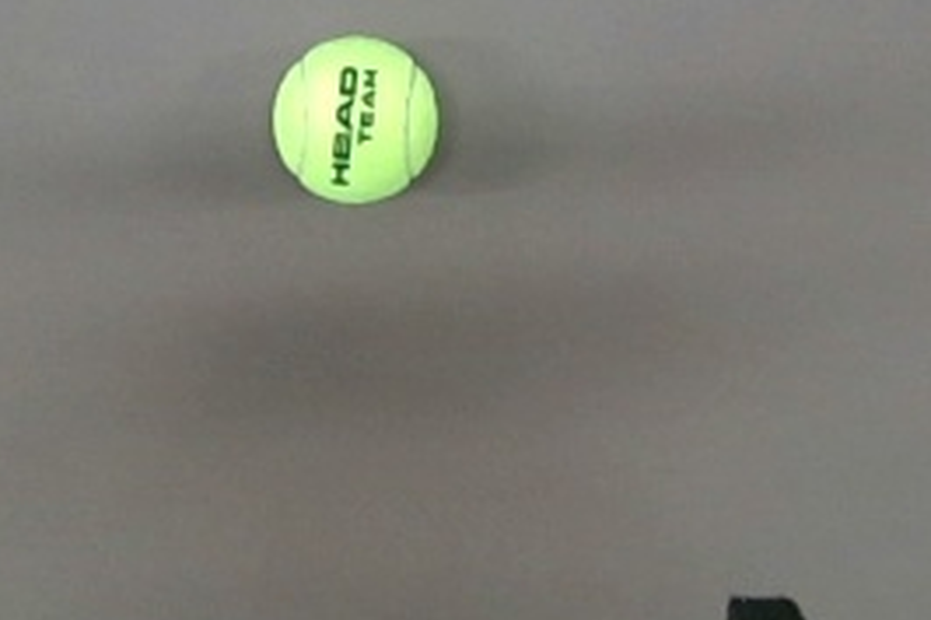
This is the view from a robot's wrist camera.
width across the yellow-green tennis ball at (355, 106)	6cm
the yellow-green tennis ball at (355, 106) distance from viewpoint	52cm
